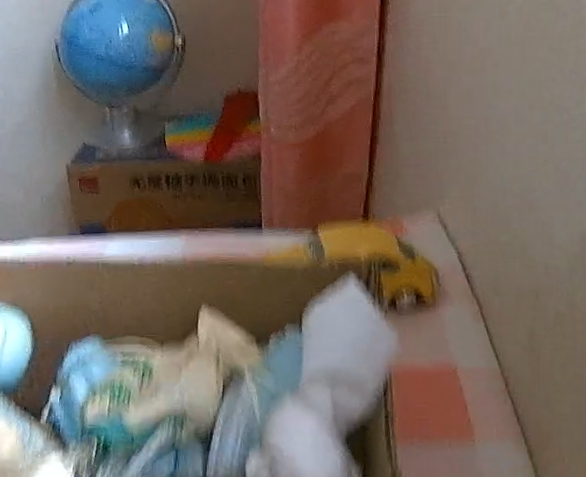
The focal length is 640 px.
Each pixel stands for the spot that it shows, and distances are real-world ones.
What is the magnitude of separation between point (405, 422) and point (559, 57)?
0.198 metres

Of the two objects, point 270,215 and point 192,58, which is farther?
point 192,58

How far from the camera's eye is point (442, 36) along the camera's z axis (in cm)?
50.8

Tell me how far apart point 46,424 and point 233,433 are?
4.30 inches

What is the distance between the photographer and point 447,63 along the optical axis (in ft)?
1.646

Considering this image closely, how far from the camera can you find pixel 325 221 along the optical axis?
0.891 m

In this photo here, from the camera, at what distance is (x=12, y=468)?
19.4cm

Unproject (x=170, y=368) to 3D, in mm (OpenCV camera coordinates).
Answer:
(-50, 52, 255)

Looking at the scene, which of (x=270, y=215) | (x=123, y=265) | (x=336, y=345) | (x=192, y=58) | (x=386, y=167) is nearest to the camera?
(x=336, y=345)

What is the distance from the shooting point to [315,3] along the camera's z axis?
740 millimetres

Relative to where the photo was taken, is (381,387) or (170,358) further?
(170,358)

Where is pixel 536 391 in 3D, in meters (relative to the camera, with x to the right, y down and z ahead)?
(0.122, 0.072, 0.300)

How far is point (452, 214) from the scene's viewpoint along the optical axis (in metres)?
0.481

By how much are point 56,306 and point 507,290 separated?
247mm

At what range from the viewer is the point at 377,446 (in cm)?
23.0

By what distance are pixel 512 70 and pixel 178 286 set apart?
222 mm

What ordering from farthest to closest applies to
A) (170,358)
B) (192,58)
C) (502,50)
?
(192,58)
(502,50)
(170,358)

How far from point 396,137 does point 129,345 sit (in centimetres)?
49.5

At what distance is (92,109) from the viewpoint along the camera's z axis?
1.219 metres

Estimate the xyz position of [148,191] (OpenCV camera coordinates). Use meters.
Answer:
(-0.235, -0.082, 1.045)

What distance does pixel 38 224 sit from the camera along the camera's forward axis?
4.394ft

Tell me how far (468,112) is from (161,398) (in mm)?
316
